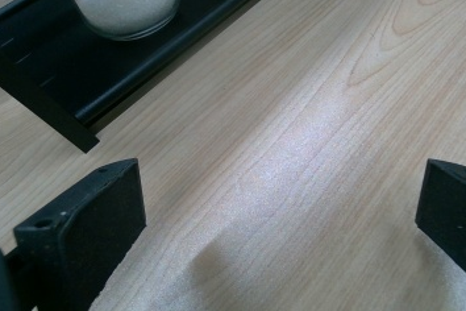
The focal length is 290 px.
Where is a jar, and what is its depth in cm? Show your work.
Position in the image: (125, 17)
Endpoints: (83, 17), (171, 17)
Size in the image = 171 - 83 = 88 px
Actual size ~ 5.3 cm
Depth = focal length * actual size / size in the image = 290 * 5.3 / 88 = 17.5 cm
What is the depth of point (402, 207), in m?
0.104
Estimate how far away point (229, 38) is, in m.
0.185
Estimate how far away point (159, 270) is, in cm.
11.1
